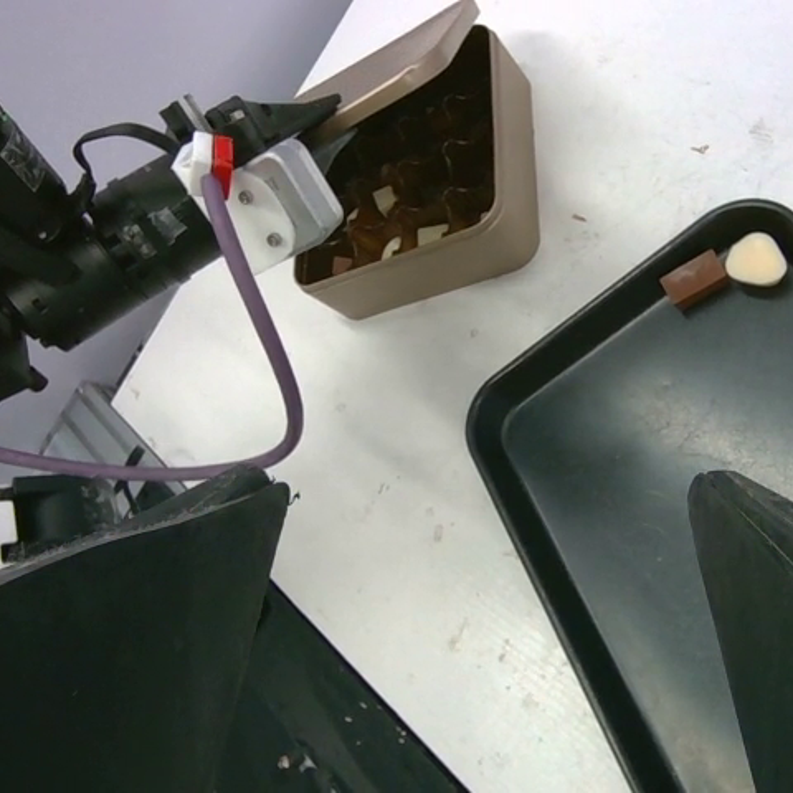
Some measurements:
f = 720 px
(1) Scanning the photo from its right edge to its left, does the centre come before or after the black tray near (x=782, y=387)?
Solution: after
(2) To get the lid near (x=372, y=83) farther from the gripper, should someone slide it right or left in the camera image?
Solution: left
